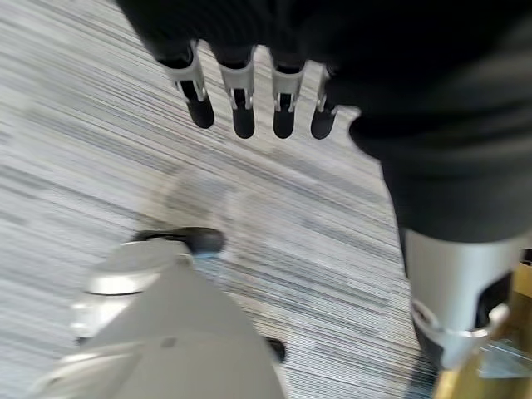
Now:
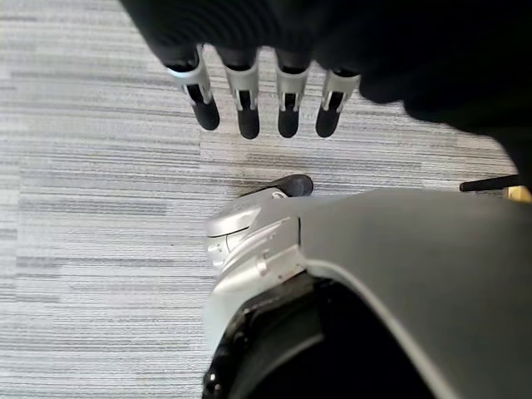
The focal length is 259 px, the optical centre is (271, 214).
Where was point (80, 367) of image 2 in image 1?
[28, 303]
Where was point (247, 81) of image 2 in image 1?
on the gripper
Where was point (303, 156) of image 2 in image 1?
[322, 170]
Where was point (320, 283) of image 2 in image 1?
moved
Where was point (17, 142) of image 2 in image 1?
[50, 50]
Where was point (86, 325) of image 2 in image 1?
[53, 261]
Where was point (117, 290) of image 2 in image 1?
[100, 235]
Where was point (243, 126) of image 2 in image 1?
on the gripper
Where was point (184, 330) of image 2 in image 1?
hidden
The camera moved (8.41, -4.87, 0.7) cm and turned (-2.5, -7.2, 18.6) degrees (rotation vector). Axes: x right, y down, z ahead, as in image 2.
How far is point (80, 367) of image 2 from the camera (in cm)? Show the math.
Match in image 1: (28, 303)
Lens distortion: small
With the camera's turn undone = (28, 303) rotated by (2.5, 7.2, -18.6) degrees = (120, 343)
Shift in x = 120 − 80 = 40 px
Pixels from centre = 120 − 271 = -151 px
Depth = (focal length × move right − pixels from centre × move ahead) ÷ shift = (259 × 8.41 − (-151) × 0.7) ÷ 40 = (2178.19 − (-105.7)) ÷ 40 = 2283.89 ÷ 40 = 57.1 cm
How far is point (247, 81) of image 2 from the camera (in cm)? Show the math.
Match in image 1: it moves with the camera, so can't triangulate
Depth by eye ≈ 12.6 cm
